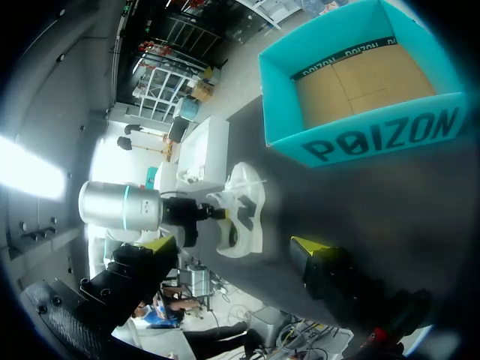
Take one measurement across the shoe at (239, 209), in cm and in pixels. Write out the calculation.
Actual size ≈ 25.4 cm
Edge pixels: (233, 169), (247, 254)
Apparent size = √((247 - 233)² + (254 - 169)²) = 86 px
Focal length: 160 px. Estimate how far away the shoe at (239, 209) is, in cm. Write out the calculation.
Distance = focal length · actual size / apparent size = 160 · 25.4 / 86 = 47.3 cm
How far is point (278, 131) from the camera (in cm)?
28.2
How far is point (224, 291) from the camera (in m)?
1.669
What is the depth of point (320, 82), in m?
0.320
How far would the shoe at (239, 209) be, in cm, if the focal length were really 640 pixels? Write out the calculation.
Distance = focal length · actual size / apparent size = 640 · 25.4 / 86 = 189.0 cm
